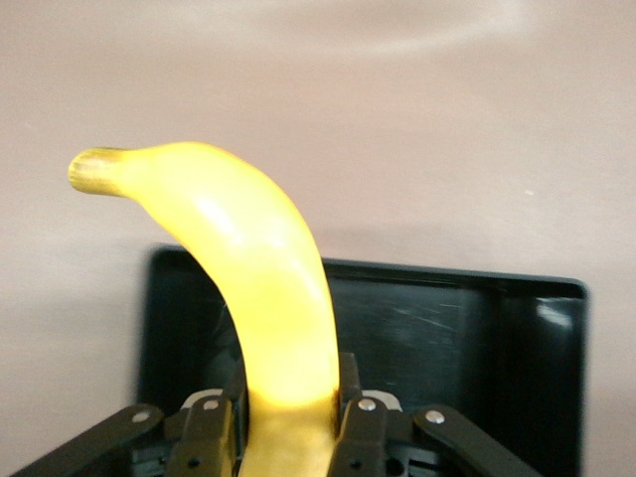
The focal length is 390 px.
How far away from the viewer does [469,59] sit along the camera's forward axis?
1.286 feet

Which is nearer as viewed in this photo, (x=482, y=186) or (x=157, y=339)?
(x=157, y=339)

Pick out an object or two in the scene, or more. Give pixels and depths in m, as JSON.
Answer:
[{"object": "box", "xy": [447, 337], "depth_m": 0.366}, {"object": "banana", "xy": [253, 258], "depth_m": 0.116}]

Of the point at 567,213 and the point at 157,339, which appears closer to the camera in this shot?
the point at 157,339

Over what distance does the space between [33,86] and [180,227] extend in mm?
367

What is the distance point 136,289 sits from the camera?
1.179 ft

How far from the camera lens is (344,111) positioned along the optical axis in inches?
14.96

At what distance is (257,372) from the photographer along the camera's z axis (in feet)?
0.412

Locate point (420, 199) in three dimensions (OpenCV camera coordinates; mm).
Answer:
(98, -43, 377)

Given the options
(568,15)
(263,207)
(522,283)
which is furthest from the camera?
(568,15)

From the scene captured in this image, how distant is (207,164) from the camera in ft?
0.404

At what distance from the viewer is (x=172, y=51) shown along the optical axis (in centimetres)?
37.6

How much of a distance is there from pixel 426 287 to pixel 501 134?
0.570ft

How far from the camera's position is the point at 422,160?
38.1 cm

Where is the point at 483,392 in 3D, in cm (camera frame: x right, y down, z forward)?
(15.5, 14.2, 36.5)

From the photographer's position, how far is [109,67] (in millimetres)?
371

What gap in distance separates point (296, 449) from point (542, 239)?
35.0 centimetres

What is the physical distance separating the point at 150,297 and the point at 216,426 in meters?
0.201
